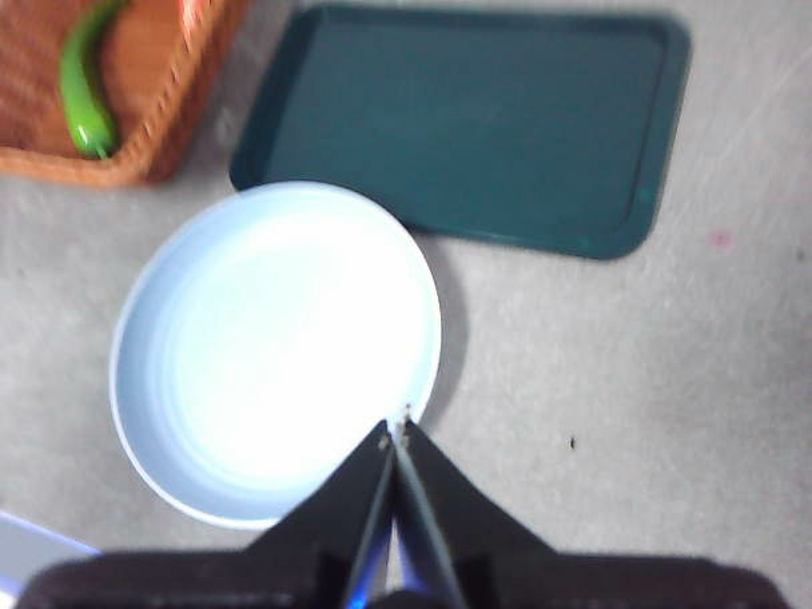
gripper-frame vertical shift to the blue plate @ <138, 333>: 72 mm down
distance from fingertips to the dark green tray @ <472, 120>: 296 mm
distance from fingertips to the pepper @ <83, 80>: 429 mm
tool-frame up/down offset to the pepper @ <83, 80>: 74 mm up
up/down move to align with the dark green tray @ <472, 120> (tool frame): 51 mm up
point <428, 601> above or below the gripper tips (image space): below
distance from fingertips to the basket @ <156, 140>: 318 mm
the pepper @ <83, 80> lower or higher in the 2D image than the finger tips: higher
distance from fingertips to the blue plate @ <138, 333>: 298 mm
